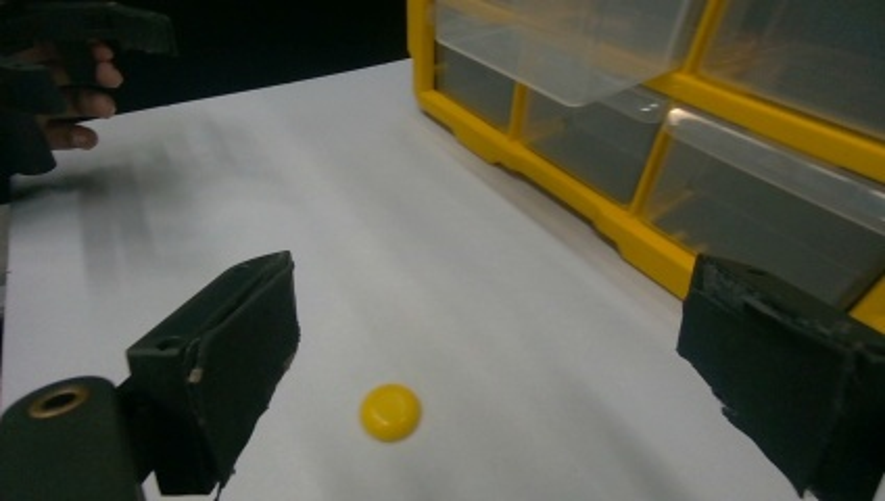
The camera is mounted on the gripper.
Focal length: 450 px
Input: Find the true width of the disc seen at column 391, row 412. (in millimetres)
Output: 30 mm
